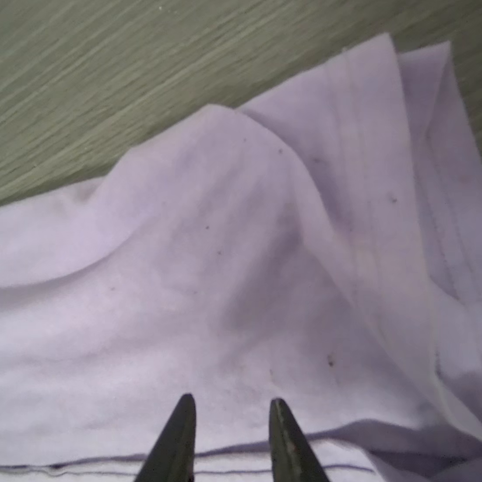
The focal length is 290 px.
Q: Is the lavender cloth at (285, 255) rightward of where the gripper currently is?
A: yes
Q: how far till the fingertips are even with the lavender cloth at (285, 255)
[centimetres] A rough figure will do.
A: approx. 4 centimetres
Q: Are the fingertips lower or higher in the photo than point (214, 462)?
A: higher
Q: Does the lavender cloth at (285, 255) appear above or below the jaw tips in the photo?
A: above
